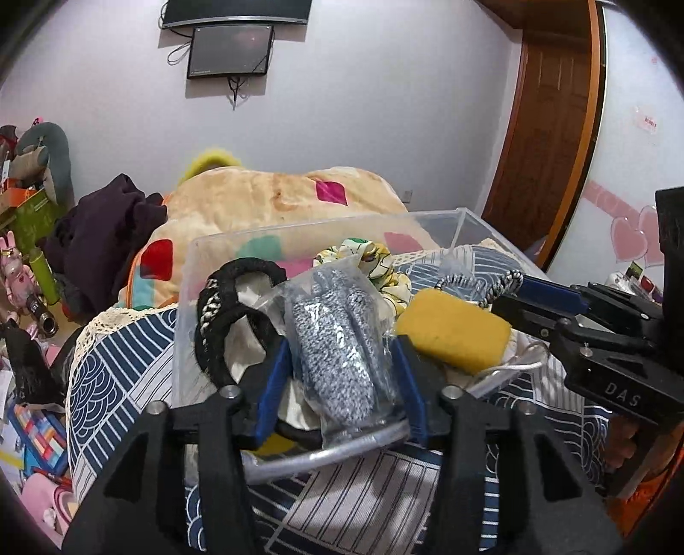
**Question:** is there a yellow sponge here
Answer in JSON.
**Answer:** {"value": true}

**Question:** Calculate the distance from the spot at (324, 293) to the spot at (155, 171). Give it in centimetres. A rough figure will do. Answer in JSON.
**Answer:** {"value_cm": 147}

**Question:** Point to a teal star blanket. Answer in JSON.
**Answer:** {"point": null}

